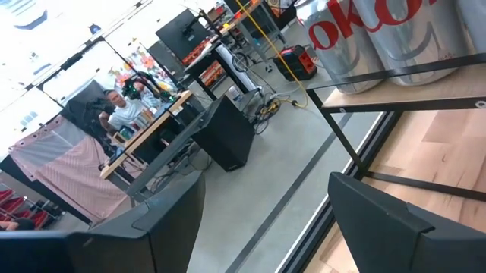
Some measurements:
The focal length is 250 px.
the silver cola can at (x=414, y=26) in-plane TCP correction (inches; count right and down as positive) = (5.0, -2.9)
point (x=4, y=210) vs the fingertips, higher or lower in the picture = lower
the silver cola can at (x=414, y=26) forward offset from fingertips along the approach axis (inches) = 4.7
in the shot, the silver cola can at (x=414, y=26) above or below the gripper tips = above
